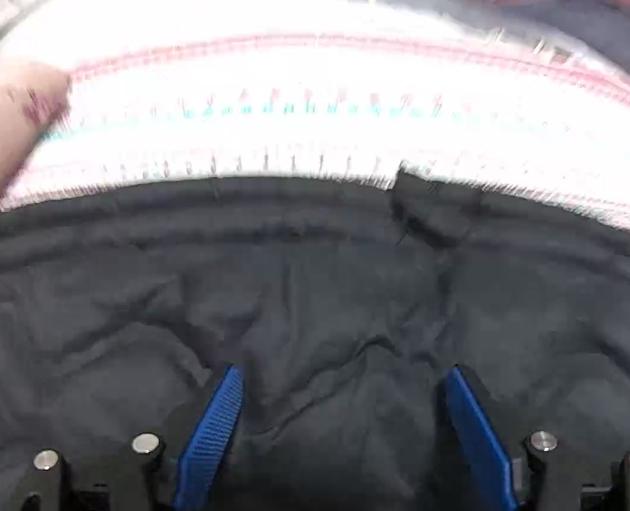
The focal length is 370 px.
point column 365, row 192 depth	0.18 meters
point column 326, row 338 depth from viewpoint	0.14 meters
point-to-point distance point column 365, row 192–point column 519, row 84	0.24 meters
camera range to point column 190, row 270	0.16 meters
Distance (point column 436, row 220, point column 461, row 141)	0.11 meters
